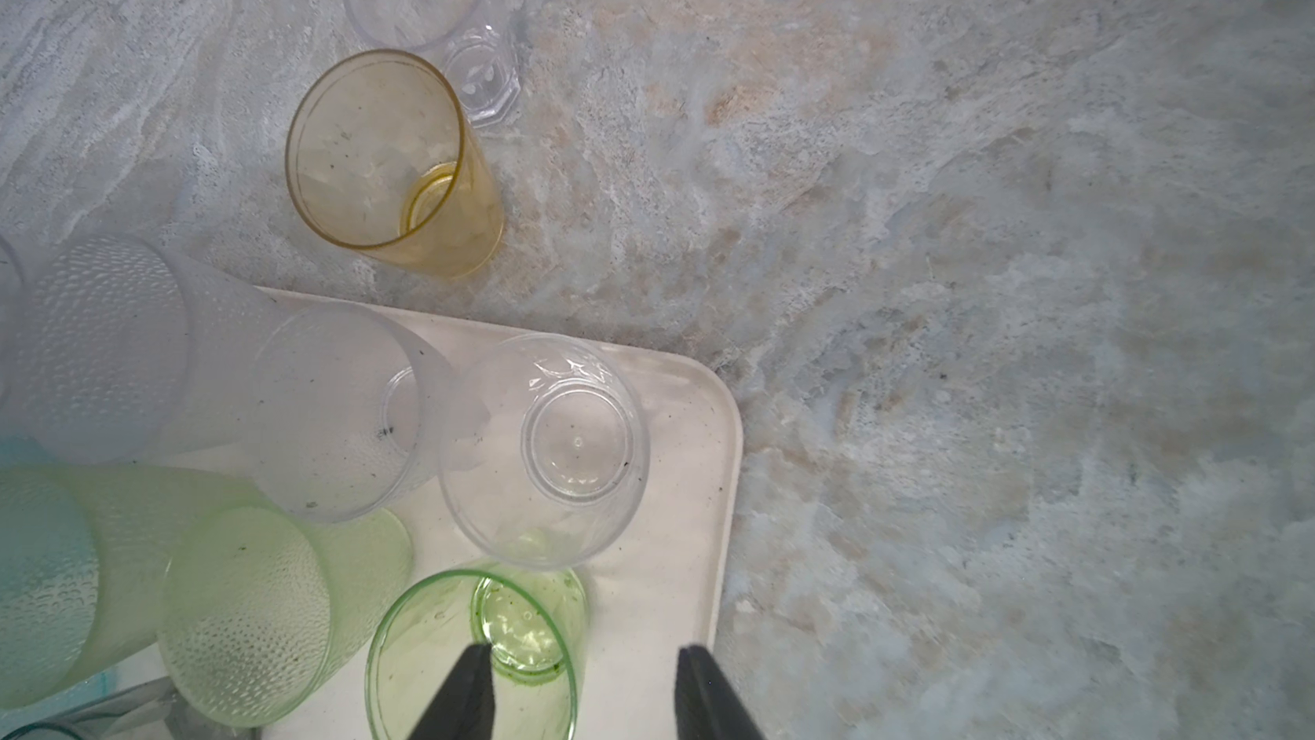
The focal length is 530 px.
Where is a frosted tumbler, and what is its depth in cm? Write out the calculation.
Location: (41, 578)
Edges: (44, 466), (136, 650)
Apparent size = √((136 − 44)² + (650 − 466)²) = 206 px
Physical size ≈ 7.0 cm
Depth = focal length × physical size / apparent size = 530 × 7.0 / 206 = 18.0 cm
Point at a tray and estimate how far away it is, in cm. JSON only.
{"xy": [653, 581], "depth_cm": 24.2}
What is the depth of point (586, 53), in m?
0.273
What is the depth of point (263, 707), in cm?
18.5
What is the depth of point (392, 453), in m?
0.184
